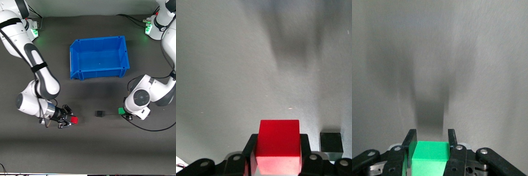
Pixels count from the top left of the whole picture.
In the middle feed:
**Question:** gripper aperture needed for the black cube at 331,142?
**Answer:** Approximately 0.036 m

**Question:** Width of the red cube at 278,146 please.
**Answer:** Approximately 0.036 m

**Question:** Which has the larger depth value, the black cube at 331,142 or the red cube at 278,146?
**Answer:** The black cube

